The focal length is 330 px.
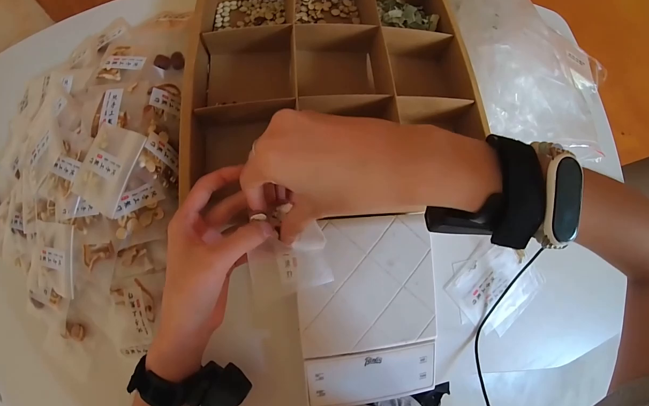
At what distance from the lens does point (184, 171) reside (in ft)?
0.848

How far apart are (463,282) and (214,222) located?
0.259 metres

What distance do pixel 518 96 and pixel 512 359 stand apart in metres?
0.323

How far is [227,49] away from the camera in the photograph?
331 mm

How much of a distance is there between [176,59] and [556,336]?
58.8cm

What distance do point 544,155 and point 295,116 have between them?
0.446ft

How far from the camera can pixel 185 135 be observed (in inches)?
10.38

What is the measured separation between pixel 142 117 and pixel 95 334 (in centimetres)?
22.5

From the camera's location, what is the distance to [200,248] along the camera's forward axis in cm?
20.4

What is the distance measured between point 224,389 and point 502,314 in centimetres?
30.5

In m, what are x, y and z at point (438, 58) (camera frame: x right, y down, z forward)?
(0.137, -0.176, 0.354)

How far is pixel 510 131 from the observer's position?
35.6cm

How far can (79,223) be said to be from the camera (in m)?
0.236

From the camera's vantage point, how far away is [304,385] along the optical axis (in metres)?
0.271

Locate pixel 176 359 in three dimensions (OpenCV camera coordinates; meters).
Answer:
(-0.104, 0.108, 0.195)

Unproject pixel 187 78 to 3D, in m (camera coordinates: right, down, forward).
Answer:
(-0.126, -0.118, 0.273)

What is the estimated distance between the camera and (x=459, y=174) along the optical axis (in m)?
0.154

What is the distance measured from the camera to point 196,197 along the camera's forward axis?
234mm
